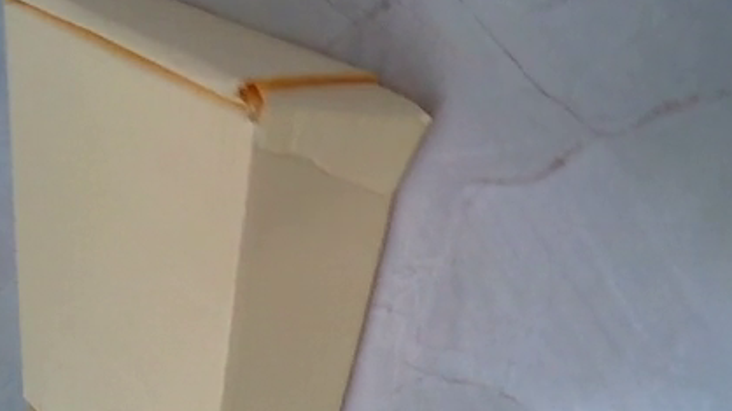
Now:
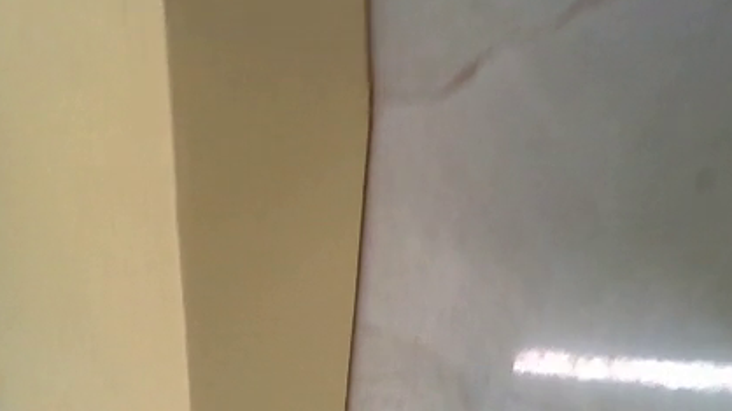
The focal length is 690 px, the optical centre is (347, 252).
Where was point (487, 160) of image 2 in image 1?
[574, 232]
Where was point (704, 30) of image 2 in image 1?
out of view
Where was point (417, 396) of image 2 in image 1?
out of view
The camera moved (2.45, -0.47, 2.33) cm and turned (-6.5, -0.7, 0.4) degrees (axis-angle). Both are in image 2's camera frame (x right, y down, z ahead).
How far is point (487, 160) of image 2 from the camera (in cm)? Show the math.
In image 1: (574, 232)
Lens distortion: small
With the camera's turn undone = (574, 232) rotated by (6.5, 0.7, -0.4) degrees = (585, 151)
Disparity in x = 585 - 487 = 98 px
Pixels from centre = 585 - 347 = 238 px
Depth = (focal length * move right - pixels from centre * move ahead) / disparity = (690 * 2.45 - 238 * 2.33) / 98 = (1690.5 - 554.54) / 98 = 1135.96 / 98 = 11.6 cm
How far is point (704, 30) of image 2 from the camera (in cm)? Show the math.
In image 1: out of view, so can't triangulate
Depth: about 8.8 cm
